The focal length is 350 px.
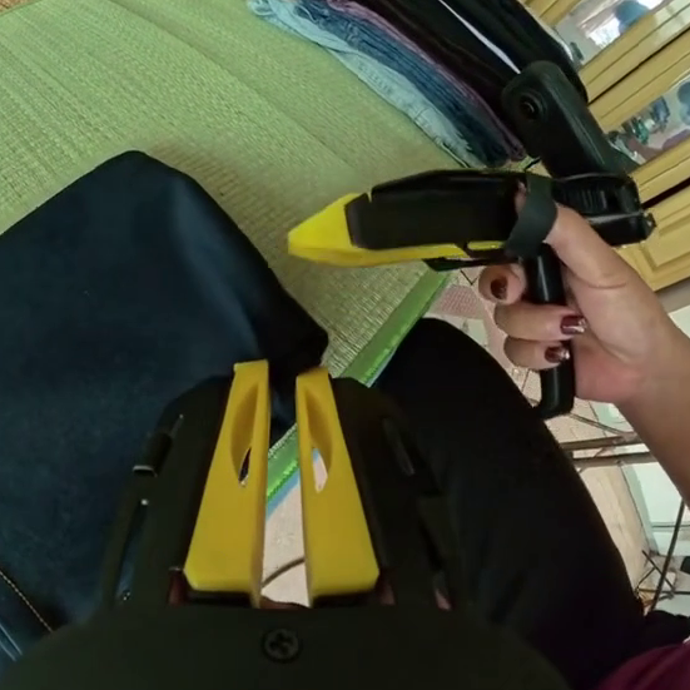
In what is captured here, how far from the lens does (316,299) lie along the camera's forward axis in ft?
1.233

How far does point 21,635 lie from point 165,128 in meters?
0.527

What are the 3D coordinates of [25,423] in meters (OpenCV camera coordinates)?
(-0.230, 0.053, 0.184)

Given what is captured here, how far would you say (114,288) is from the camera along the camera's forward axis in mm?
237

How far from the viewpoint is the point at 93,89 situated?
31.7 cm

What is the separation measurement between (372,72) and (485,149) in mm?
239

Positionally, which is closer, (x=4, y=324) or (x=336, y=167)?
(x=4, y=324)

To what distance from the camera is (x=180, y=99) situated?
372 mm

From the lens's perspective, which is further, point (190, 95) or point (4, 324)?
point (190, 95)

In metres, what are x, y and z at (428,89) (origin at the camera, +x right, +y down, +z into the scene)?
(0.161, -0.439, 0.528)

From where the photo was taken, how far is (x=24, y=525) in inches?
6.38

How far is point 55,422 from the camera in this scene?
0.196m

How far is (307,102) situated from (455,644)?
1.979 feet

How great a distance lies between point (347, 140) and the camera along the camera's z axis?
484 millimetres

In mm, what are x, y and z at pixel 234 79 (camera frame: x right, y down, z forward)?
(-141, -393, 424)

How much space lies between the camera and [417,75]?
517 mm

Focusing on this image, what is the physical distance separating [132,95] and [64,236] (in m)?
0.265

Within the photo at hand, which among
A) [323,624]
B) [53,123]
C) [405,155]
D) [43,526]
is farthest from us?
[405,155]

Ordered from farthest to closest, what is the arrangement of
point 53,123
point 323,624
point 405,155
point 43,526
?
point 405,155
point 53,123
point 43,526
point 323,624

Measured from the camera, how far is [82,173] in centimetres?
28.9

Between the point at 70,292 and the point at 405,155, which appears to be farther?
the point at 405,155

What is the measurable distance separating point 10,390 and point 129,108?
1.200ft

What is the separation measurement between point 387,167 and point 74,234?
17.05 inches
